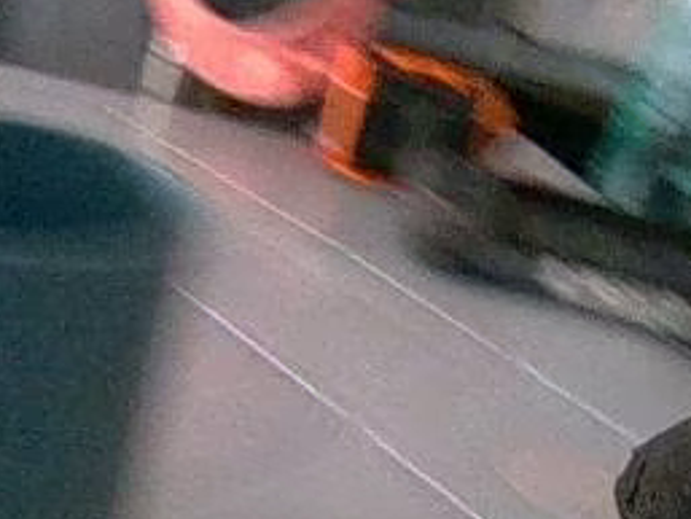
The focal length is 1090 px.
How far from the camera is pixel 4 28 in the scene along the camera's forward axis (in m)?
0.91

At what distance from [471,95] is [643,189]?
118 millimetres

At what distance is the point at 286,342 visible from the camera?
0.38 meters

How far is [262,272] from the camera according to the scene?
0.44 meters

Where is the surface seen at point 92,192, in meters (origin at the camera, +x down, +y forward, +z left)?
(-0.015, 0.235, 0.055)

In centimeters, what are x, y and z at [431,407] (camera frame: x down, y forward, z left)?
(5.0, 36.8, -2.8)

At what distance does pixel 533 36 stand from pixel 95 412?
52.3cm

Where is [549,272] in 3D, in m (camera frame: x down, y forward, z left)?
(0.007, 0.486, -0.086)

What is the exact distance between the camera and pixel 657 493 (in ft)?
0.32

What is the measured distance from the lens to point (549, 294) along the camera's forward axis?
0.49 metres

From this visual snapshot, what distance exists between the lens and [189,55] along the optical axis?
63.7 centimetres

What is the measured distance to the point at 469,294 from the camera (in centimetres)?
48.5

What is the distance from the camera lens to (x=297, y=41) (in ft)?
2.07

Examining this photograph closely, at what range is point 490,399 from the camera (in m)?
0.39
